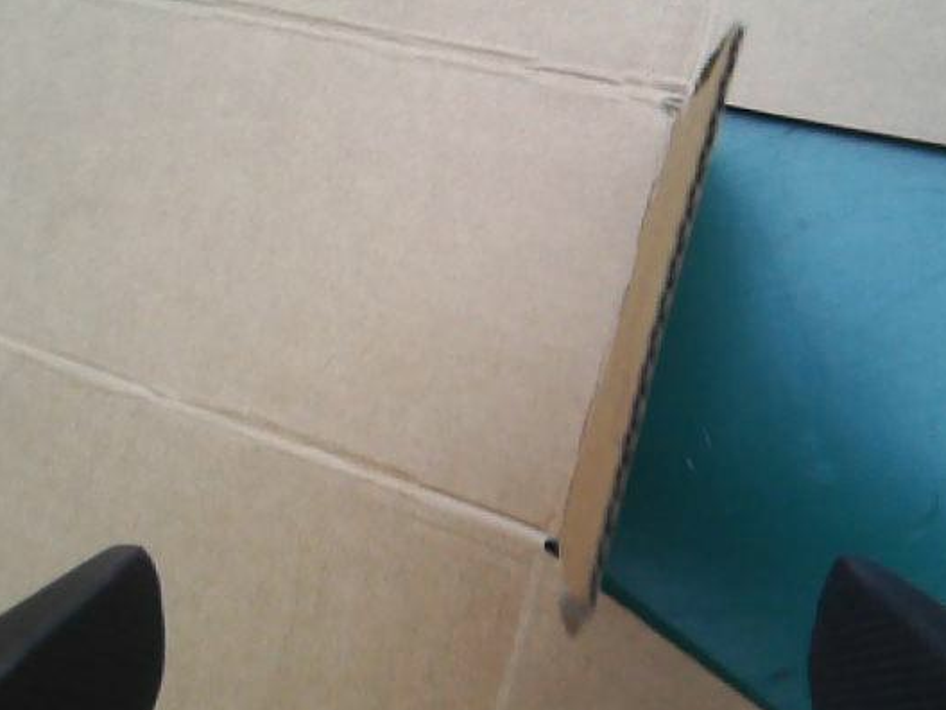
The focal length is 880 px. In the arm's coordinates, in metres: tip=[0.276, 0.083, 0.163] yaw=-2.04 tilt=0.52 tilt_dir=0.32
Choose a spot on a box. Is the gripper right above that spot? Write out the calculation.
Box: pixel (292, 280)
Where the gripper would land: (619, 528)
Error right in the image ~ -0.085 m
Error up in the image ~ 0.057 m
Image right, in the arm's axes = (cos(yaw), sin(yaw)) = (cos(-2.04), sin(-2.04)) = (-0.452, -0.892)
Image up, in the arm's axes = (-sin(yaw), cos(yaw)) = (0.892, -0.452)
Move = error right * image right + error up * image up = -0.085 * (-0.452, -0.892) + 0.057 * (0.892, -0.452) = (0.089, 0.050) m
New position = tip + move = (0.276, 0.083) + (0.089, 0.050) = (0.365, 0.133) m
Length of the move = sqrt(0.089**2 + 0.050**2) = 0.102 m
Lined up (within 0.02 m)? 0.102 >= 0.02, so no
